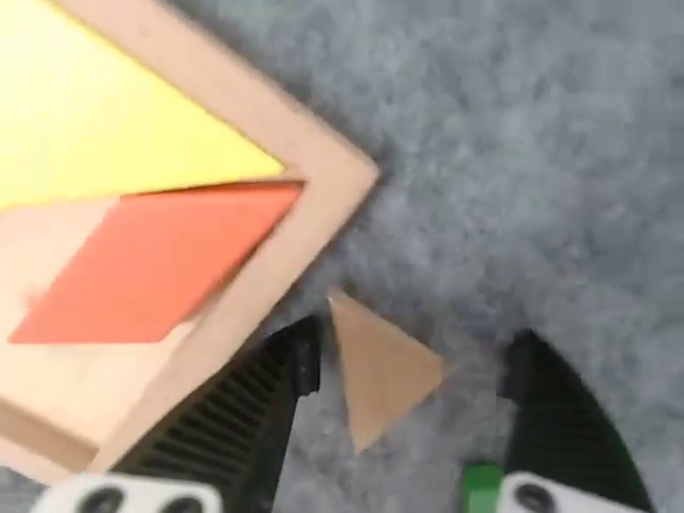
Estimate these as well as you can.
Prompt: i need the depth for the spot at <344, 17>
(in mm) Just the number.
Response: 88

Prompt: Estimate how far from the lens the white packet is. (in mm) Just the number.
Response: white packet not visible

Prompt: Of the spot at <162, 95> and the spot at <506, 320>, which has the smaller depth?
Response: spot at <162, 95>

